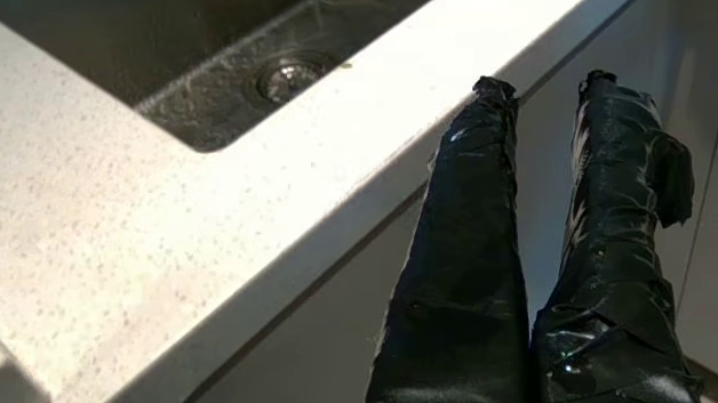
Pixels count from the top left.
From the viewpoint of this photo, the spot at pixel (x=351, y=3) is 100.9 cm away.
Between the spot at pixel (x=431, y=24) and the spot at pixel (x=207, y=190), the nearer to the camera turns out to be the spot at pixel (x=207, y=190).
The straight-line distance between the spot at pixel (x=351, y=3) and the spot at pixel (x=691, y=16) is 45.2 cm.
